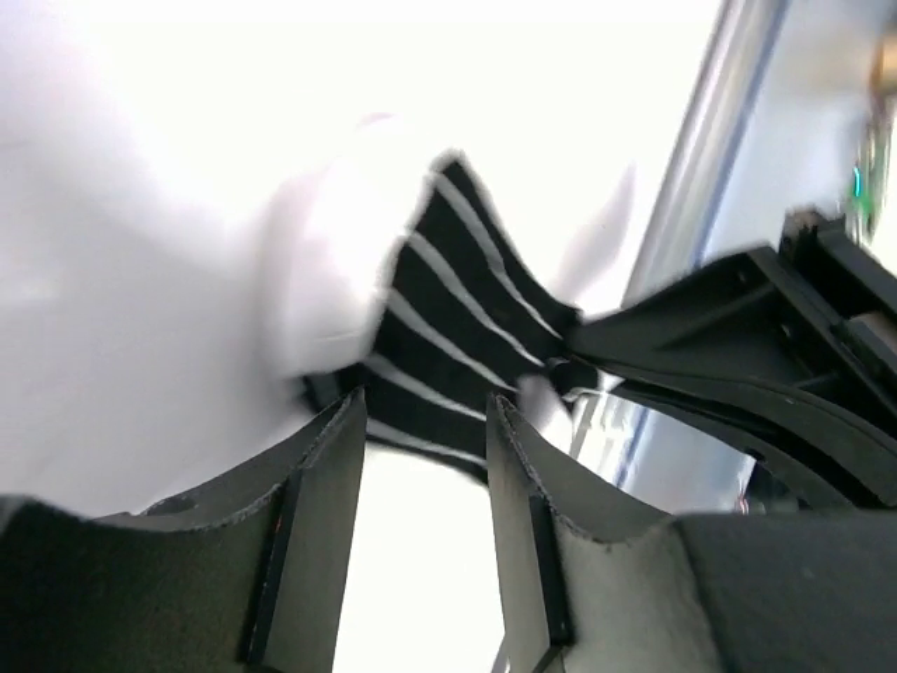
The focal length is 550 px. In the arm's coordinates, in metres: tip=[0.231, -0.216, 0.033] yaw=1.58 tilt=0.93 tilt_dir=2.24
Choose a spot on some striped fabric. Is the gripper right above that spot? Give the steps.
Striped fabric: at (468, 325)
Where the gripper would land: (371, 379)
Gap right in the image ≈ 0.043 m
Gap up in the image ≈ 0.007 m
Image right, in the arm's axes = (cos(yaw), sin(yaw)) = (cos(1.58), sin(1.58)) = (-0.009, 1.000)
Image up, in the arm's axes = (-sin(yaw), cos(yaw)) = (-1.000, -0.009)
Move = gap right × image right + gap up × image up = 0.043 × (-0.009, 1.000) + 0.007 × (-1.000, -0.009) = (-0.007, 0.043) m
Goal = tip + move = (0.231, -0.216) + (-0.007, 0.043) = (0.224, -0.173) m
Distance to move = √((-0.007)² + 0.043²) = 0.044 m
Lined up (within 0.02 m)? 0.044 ≥ 0.02, so no
